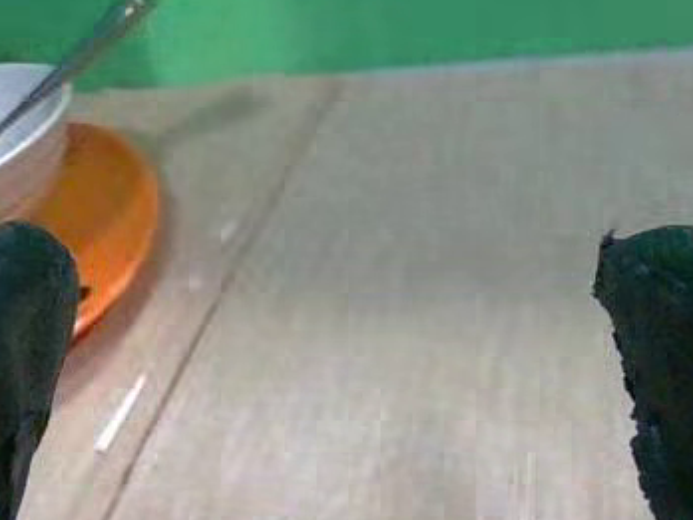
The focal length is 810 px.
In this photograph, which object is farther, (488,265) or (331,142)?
(331,142)

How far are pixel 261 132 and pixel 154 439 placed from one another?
236 millimetres

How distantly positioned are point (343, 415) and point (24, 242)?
0.21 meters

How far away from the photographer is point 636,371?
95 mm

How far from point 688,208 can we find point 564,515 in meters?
0.17

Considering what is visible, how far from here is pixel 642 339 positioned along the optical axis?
0.304ft

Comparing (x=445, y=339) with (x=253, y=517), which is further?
(x=445, y=339)

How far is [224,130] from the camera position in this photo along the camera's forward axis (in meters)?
0.49

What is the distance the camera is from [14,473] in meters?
0.08

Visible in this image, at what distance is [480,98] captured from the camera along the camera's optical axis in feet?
1.55

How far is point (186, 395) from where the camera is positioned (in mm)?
304

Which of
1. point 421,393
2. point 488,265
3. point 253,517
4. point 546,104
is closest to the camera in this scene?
point 253,517

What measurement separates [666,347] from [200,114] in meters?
0.45

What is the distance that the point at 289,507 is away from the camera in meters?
0.26

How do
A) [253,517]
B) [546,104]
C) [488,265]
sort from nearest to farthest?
1. [253,517]
2. [488,265]
3. [546,104]

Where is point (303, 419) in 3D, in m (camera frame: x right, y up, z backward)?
(-0.016, -0.055, -0.288)

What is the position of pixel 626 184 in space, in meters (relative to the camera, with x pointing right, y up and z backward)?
(0.129, 0.036, -0.383)

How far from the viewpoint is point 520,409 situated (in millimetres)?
278

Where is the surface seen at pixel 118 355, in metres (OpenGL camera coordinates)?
(-0.093, -0.039, -0.327)

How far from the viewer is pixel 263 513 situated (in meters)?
0.26

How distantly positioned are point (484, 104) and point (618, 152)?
0.295 ft

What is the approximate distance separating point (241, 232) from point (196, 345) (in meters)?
0.08

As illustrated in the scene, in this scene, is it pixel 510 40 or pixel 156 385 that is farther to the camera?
pixel 510 40
